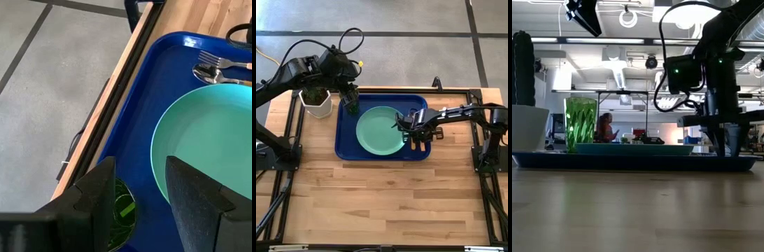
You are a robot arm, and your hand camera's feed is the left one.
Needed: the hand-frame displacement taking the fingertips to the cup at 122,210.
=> 1.0 cm left; 12.4 cm down; 11.7 cm forward
